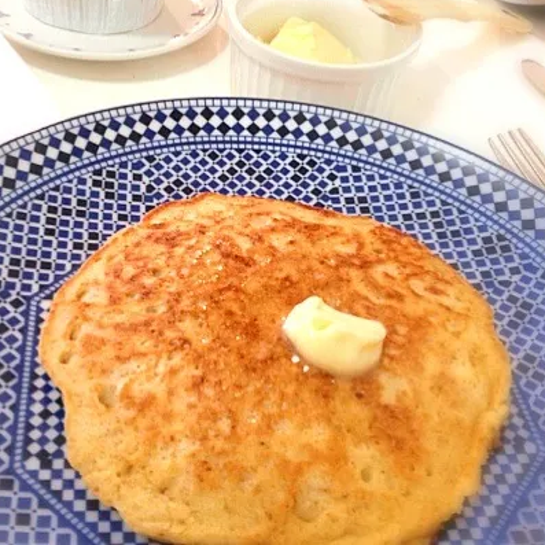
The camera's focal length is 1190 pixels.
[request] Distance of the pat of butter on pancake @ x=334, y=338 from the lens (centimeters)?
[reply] 38 centimeters
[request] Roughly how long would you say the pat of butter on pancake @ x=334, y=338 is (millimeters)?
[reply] 32 millimeters
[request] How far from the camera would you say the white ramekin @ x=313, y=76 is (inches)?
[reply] 19 inches
